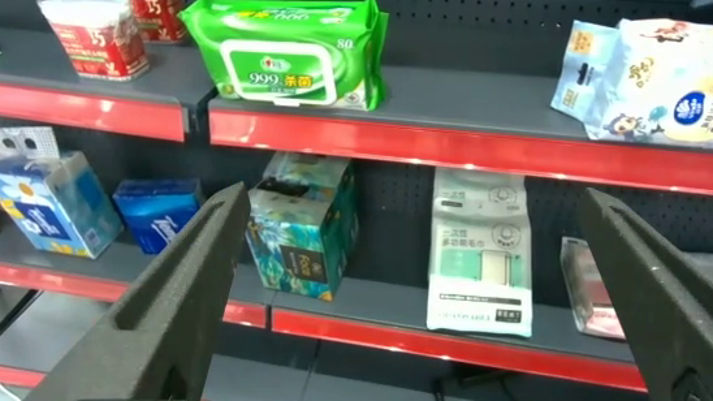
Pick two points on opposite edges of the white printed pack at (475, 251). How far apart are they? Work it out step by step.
Actual span ≈ 17.2 cm
Edge pixels: (433, 249), (530, 255)
Span in the image = √((530 - 433)² + (255 - 249)²) = 97 px
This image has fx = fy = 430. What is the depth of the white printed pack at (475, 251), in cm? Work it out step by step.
Depth = focal length · actual span / span in the image = 430 · 17.2 / 97 = 76.2 cm
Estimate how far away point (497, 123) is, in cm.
45.6
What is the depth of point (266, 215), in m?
0.70
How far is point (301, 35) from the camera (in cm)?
42.9
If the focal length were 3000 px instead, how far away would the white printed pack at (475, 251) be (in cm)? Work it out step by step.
Depth = focal length · actual span / span in the image = 3000 · 17.2 / 97 = 532.0 cm
